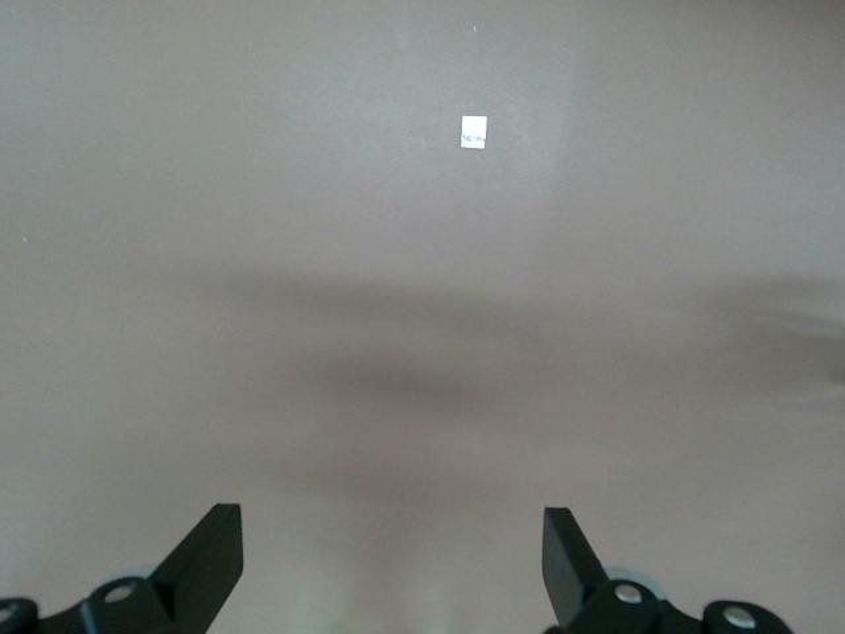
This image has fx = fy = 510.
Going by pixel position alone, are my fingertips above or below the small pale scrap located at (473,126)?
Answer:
below
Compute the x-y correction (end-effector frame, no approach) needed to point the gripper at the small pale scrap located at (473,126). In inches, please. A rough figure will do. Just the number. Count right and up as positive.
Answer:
2, 9
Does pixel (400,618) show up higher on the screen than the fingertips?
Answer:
no
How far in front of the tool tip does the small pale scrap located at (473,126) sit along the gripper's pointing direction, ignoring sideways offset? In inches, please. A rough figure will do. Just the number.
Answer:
14
